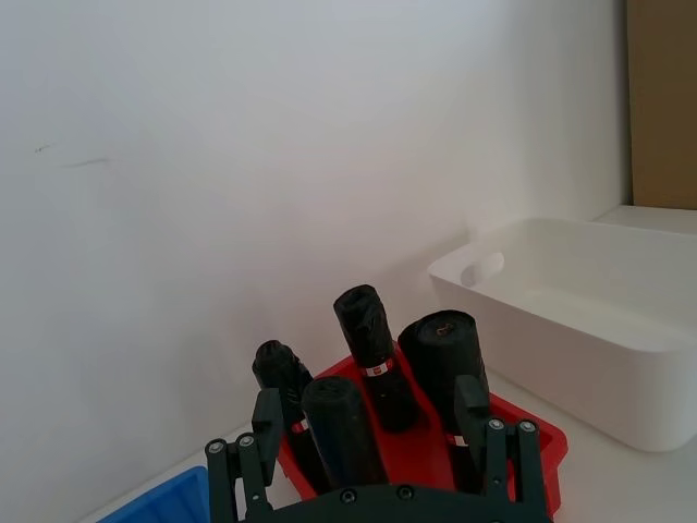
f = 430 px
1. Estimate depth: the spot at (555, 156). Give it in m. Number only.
0.721
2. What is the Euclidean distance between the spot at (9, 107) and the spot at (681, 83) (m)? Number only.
0.884
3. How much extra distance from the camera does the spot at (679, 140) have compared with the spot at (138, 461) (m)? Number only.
0.217
